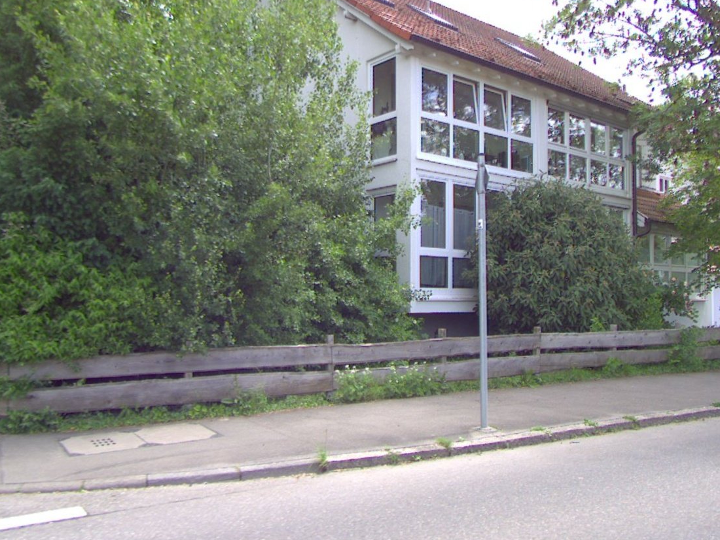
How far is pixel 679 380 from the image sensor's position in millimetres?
10827

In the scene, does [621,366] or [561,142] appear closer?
[621,366]

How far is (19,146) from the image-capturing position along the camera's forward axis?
23.6ft

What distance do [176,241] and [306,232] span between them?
2213 millimetres

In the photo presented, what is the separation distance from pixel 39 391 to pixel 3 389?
39 centimetres

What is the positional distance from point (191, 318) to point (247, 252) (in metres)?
1.33

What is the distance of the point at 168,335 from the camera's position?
25.8ft

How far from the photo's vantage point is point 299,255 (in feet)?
33.9

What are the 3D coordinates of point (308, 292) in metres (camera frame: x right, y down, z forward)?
(-0.79, 0.33, 9.66)

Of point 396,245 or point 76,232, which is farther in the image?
point 396,245

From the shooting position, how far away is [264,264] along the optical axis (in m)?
8.78

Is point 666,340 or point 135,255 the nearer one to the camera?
point 135,255

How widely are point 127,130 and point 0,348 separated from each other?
278cm

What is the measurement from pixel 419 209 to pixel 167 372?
7411 millimetres

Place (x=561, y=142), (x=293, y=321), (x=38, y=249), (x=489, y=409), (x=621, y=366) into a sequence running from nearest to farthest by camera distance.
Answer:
(x=38, y=249)
(x=489, y=409)
(x=293, y=321)
(x=621, y=366)
(x=561, y=142)

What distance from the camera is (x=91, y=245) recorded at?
7.21 meters

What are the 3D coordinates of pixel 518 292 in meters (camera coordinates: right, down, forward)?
(3.07, 0.43, 12.97)

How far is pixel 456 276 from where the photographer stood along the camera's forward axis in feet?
49.7

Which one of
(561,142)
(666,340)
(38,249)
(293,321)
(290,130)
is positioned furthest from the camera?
(561,142)

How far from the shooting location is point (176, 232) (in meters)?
7.83

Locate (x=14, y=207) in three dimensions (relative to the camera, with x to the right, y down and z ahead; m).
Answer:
(-3.79, -0.67, 6.79)

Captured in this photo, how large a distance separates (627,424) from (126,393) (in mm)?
5966

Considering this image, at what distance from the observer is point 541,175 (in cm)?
1634
